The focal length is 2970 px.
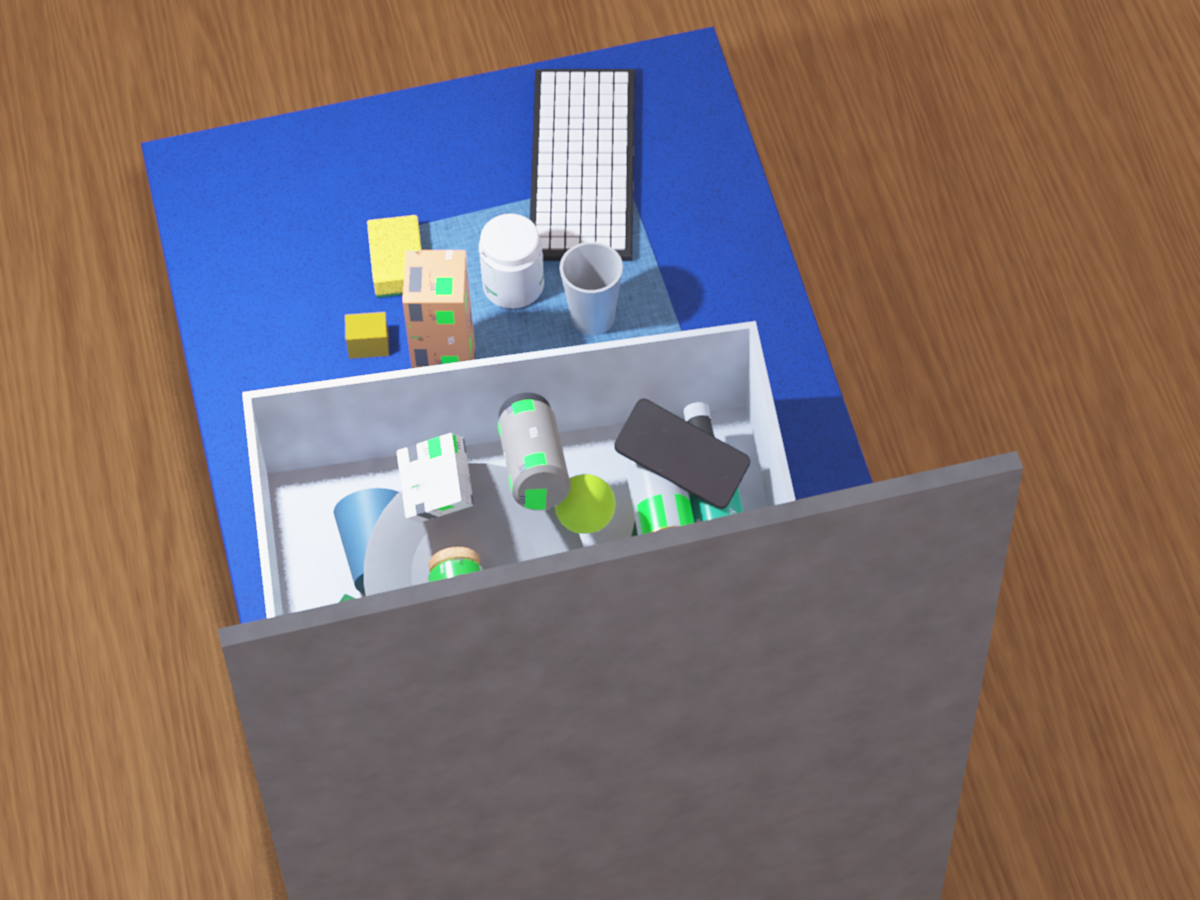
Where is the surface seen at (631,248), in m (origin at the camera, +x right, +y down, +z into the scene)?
(0.039, -0.252, 3.714)

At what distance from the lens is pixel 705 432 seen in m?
3.437

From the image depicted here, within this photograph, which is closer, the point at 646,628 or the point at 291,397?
the point at 646,628

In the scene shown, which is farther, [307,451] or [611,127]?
[611,127]

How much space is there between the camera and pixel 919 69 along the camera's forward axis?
15.832ft

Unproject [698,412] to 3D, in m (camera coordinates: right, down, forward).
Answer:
(0.116, -0.044, 3.510)

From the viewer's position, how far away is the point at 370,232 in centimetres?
370.6

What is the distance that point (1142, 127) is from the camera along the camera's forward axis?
4753 mm

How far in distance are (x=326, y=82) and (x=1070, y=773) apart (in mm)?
1670

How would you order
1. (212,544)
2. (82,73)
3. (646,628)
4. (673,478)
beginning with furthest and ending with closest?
1. (82,73)
2. (212,544)
3. (673,478)
4. (646,628)

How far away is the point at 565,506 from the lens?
11.015 ft

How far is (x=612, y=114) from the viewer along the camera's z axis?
3827 mm

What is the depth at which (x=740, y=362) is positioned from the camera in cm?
351.7

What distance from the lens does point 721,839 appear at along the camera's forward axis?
3.425 m

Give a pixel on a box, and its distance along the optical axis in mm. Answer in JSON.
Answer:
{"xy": [435, 478], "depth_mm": 3366}

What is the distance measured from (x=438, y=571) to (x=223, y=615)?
3.387ft

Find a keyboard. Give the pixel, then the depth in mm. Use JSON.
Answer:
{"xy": [583, 159], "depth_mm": 3789}

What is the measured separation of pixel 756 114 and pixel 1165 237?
0.680 metres

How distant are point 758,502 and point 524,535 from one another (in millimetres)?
297
